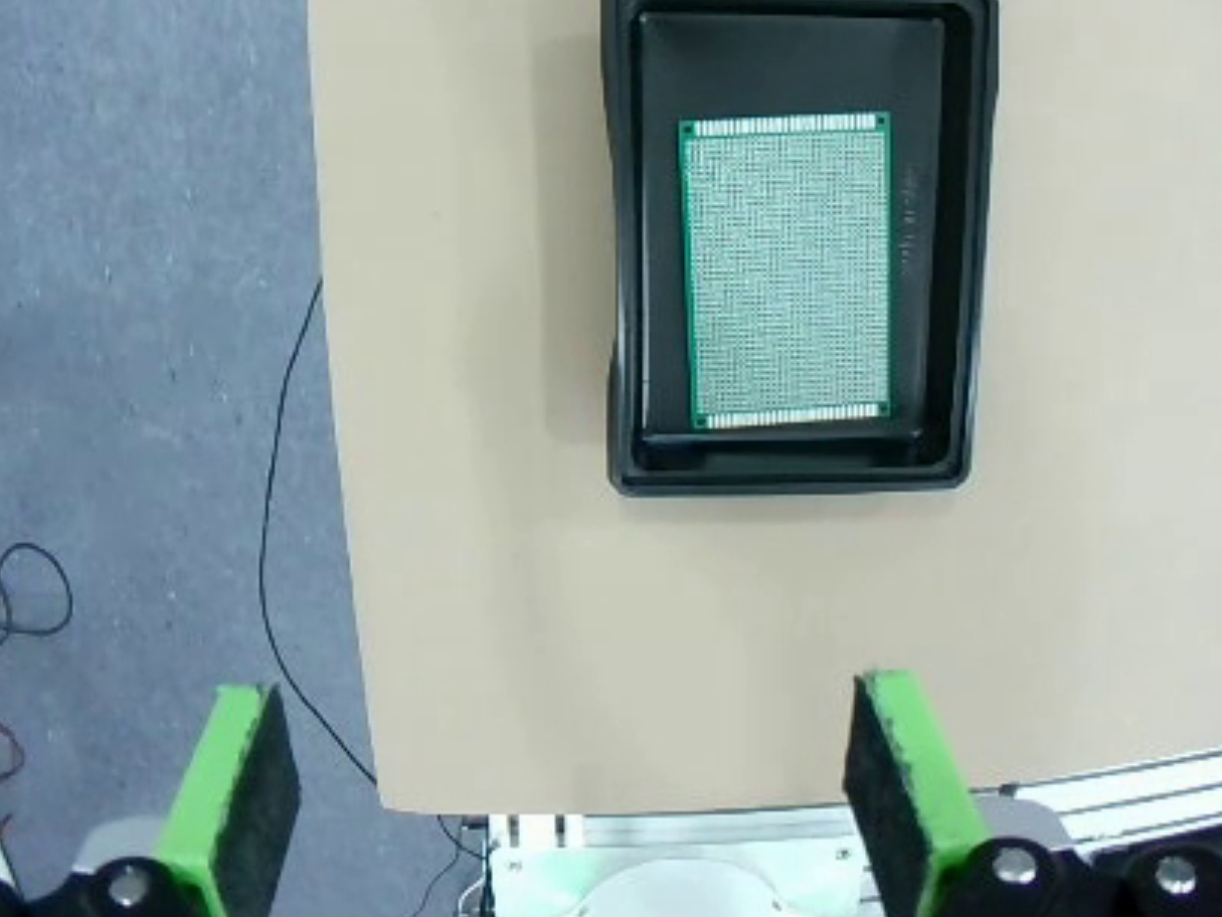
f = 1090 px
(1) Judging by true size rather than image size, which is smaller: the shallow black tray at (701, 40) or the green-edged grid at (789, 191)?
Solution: the green-edged grid
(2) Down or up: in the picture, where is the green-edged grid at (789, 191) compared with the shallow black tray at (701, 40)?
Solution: down
